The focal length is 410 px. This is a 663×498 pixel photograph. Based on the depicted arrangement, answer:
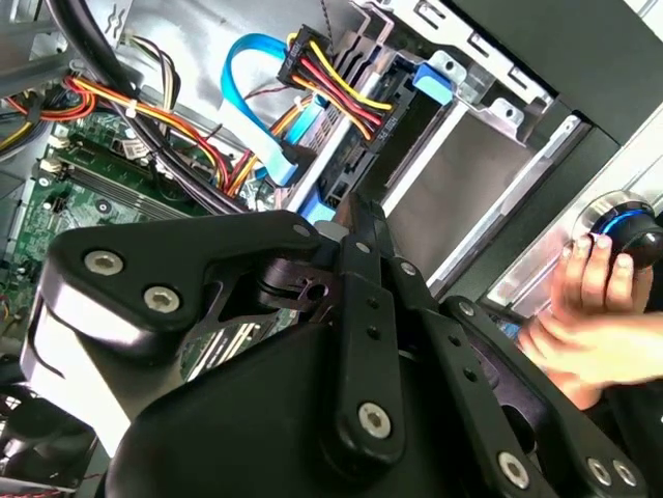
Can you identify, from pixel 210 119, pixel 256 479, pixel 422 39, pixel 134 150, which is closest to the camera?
pixel 256 479

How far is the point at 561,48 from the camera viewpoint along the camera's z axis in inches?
5.98

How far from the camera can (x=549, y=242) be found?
418 millimetres

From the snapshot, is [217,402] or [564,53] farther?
[564,53]

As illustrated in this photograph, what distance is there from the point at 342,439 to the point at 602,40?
0.172 meters

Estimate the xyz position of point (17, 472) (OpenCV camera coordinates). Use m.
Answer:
(-0.217, 0.156, 0.282)

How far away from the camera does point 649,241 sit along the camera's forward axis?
1.178 ft

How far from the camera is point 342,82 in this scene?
165 mm

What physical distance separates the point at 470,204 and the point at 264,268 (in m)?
0.168

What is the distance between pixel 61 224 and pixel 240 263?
309 mm

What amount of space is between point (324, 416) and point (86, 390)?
0.041 m

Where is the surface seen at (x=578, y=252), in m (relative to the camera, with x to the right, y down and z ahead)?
(0.239, 0.006, 0.392)

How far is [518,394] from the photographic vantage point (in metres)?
0.101

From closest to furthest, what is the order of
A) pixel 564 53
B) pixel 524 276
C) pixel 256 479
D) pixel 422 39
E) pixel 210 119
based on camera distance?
pixel 256 479 → pixel 564 53 → pixel 422 39 → pixel 210 119 → pixel 524 276

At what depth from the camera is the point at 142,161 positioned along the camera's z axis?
0.983ft

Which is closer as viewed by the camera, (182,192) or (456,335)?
(456,335)

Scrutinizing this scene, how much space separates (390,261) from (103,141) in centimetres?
26.7

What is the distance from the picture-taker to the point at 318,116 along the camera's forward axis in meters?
0.241

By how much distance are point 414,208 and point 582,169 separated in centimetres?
13.5

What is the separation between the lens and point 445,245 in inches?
9.78

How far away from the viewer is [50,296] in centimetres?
6.8

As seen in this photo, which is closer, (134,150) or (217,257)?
(217,257)

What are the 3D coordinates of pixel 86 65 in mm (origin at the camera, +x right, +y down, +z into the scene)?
(-119, -88, 198)
